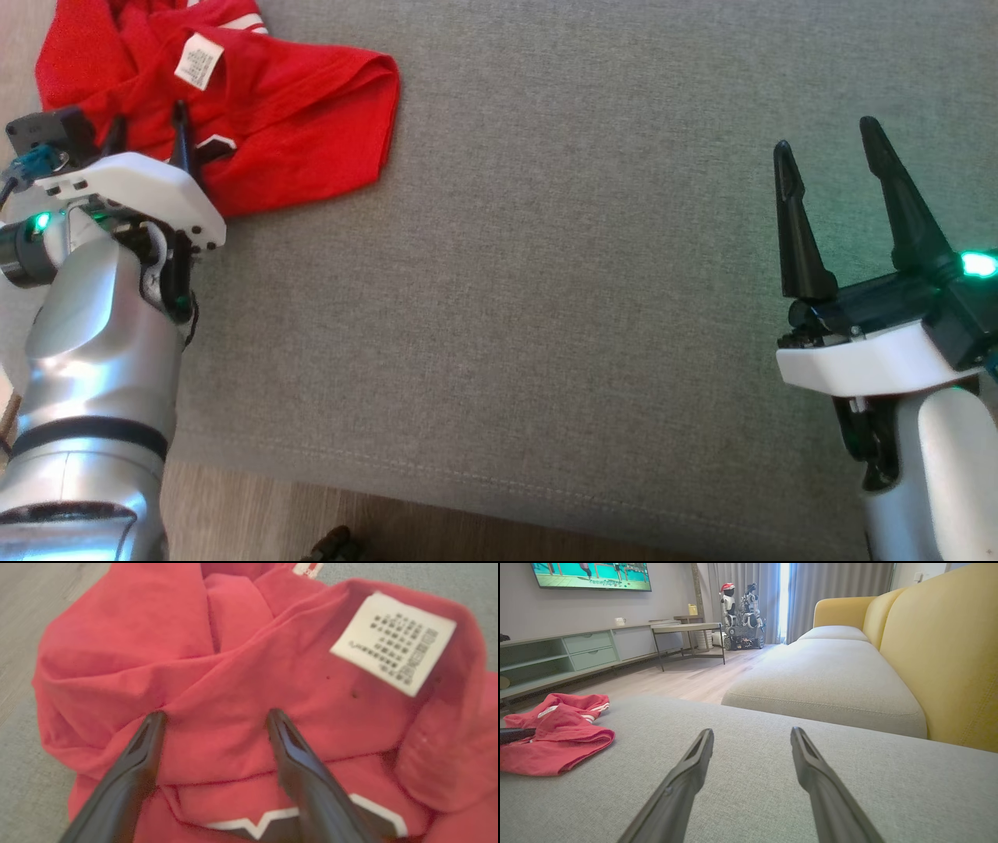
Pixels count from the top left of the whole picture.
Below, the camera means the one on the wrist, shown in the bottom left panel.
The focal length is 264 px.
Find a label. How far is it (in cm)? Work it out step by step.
Position in the image: (393, 642)
Endpoints: (355, 615), (437, 661)
Size in pixels = √((437 − 355)² + (661 − 615)²) = 94 px
Actual size ≈ 2.5 cm
Distance = focal length × actual size ÷ size in pixels = 264 × 2.5 ÷ 94 = 7.0 cm
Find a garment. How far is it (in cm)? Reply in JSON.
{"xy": [220, 667], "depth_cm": 9.1}
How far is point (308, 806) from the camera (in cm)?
7.0
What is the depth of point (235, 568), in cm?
14.0
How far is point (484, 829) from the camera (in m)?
0.074
